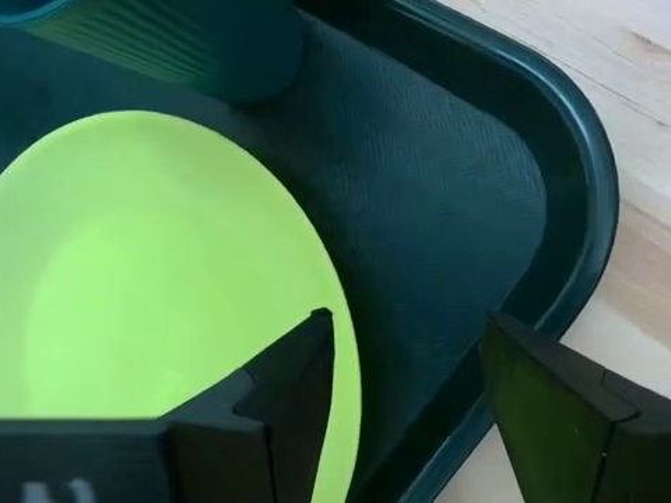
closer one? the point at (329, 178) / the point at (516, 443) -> the point at (516, 443)
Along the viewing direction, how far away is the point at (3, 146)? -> approx. 28.9 centimetres
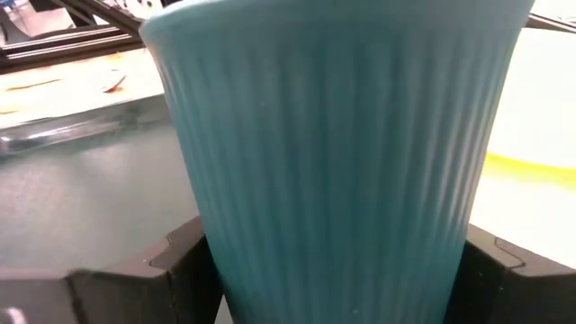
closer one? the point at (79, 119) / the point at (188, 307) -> the point at (188, 307)
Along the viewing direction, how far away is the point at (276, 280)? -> approx. 6.3 centimetres
